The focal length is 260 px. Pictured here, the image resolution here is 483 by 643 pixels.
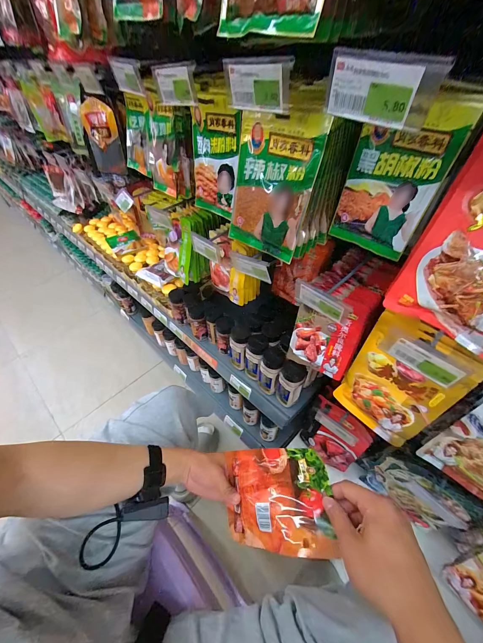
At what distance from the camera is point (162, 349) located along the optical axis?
3.692ft

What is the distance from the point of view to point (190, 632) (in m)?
0.313

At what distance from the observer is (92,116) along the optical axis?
709mm

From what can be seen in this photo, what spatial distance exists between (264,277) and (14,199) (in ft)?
7.732

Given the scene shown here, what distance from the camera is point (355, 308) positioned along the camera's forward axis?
46.1 cm

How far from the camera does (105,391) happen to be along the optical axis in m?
1.309

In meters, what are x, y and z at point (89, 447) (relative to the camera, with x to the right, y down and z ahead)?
(-0.239, 0.198, 0.375)

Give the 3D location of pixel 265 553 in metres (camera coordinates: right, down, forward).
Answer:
(0.073, 0.752, 0.768)

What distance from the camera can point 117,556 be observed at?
0.355m

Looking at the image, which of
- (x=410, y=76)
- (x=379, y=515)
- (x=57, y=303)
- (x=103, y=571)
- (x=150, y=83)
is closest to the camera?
(x=410, y=76)

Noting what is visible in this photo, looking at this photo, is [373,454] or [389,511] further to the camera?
[373,454]

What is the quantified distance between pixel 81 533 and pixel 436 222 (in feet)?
2.111

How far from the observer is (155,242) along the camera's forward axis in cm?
108.2

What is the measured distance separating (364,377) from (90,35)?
88.4 centimetres

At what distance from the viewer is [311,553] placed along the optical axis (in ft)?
0.932

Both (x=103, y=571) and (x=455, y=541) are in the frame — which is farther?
(x=455, y=541)

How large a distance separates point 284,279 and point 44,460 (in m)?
0.610

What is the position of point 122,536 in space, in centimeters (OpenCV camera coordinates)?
(-18.7, 33.8, 36.8)

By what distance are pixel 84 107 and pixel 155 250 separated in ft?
1.490

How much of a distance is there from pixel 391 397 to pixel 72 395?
1.495m

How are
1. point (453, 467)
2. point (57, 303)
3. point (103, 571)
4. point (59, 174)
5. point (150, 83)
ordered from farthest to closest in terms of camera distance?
point (57, 303) > point (59, 174) > point (150, 83) > point (453, 467) > point (103, 571)

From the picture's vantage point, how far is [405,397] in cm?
44.6

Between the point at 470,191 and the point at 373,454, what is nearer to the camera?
the point at 470,191
